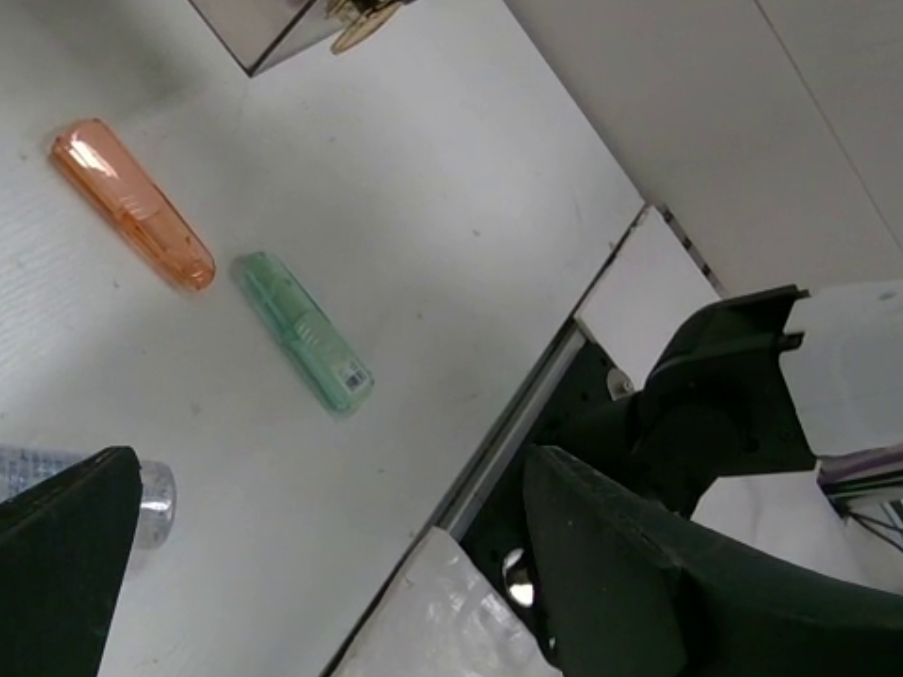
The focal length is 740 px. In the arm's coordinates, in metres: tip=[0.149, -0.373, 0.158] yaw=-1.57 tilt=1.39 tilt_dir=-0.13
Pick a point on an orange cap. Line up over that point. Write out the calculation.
Orange cap: pixel (89, 153)
Going straight down, the gripper lands at: (94, 582)
Gap right in the picture ≈ -0.033 m
Gap up in the picture ≈ 0.168 m
Picture right, in the arm's axes = (cos(yaw), sin(yaw)) = (cos(-1.57), sin(-1.57)) = (0.001, -1.000)
Picture up, in the arm's axes = (-sin(yaw), cos(yaw)) = (1.000, 0.001)
Move = gap right × picture right + gap up × picture up = -0.033 × (0.001, -1.000) + 0.168 × (1.000, 0.001) = (0.168, 0.033) m
Goal = tip + move = (0.149, -0.373) + (0.168, 0.033) = (0.317, -0.340) m
Length of the move = √(0.168² + 0.033²) = 0.171 m
Lined up already (within 0.02 m)? 0.171 ≥ 0.02, so no
